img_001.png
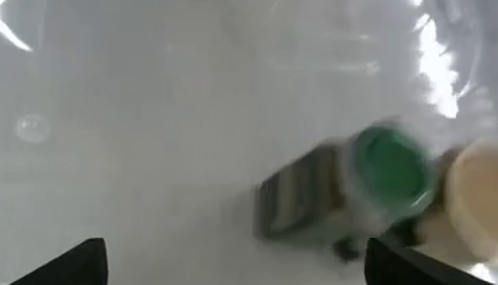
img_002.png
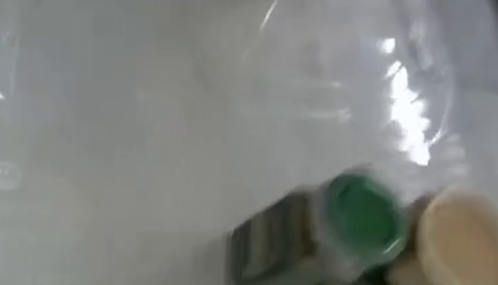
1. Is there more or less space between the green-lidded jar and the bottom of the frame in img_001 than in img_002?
More
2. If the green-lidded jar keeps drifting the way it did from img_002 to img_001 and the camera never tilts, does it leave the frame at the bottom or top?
Top
